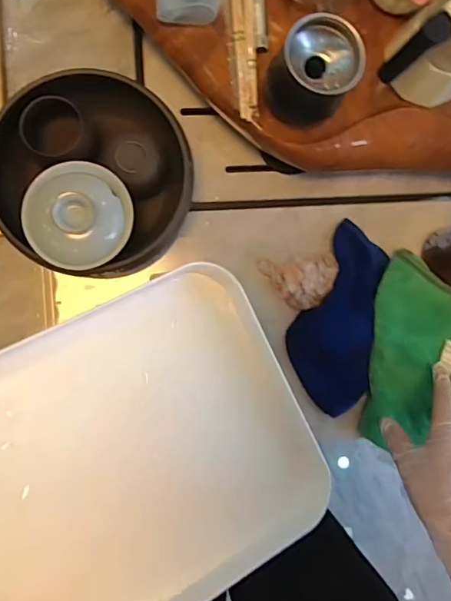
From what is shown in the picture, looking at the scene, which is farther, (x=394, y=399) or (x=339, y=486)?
(x=339, y=486)

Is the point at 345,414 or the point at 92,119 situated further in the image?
the point at 345,414

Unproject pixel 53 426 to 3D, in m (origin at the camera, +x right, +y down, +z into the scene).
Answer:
(-0.148, 0.108, 0.427)

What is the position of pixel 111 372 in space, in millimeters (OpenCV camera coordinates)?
(-102, 64, 445)

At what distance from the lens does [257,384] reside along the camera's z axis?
448mm

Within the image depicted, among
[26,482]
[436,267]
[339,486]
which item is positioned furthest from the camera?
[339,486]

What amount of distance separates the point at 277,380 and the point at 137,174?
0.23m

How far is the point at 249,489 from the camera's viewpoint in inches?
17.56

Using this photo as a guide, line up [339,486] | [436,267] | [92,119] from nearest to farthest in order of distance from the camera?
[92,119], [436,267], [339,486]

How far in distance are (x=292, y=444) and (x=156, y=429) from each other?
0.12 meters

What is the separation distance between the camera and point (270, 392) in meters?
0.45

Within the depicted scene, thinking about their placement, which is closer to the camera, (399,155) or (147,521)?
(147,521)

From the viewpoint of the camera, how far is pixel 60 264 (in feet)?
1.42

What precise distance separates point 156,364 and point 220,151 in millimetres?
244

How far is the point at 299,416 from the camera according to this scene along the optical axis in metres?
0.44

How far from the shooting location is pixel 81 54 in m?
0.51

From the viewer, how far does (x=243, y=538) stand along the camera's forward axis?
1.437ft

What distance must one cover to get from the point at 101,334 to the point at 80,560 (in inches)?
7.36

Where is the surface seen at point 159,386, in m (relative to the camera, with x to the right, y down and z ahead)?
(-0.061, 0.078, 0.453)

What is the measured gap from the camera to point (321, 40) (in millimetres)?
391

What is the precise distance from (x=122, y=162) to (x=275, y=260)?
19.4cm

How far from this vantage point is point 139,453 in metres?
0.45

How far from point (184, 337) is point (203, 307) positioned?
0.106 feet
